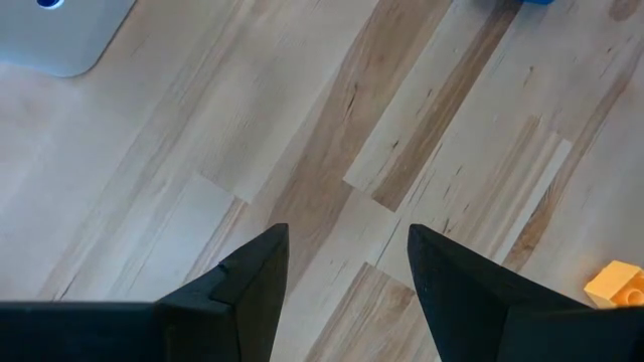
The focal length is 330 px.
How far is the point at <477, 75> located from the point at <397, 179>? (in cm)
9.2

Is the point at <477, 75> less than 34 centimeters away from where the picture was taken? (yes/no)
Yes

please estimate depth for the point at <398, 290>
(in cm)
22.8

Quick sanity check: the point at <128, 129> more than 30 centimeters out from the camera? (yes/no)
No

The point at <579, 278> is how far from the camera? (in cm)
23.6

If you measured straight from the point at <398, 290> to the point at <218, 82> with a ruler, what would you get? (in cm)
18.7

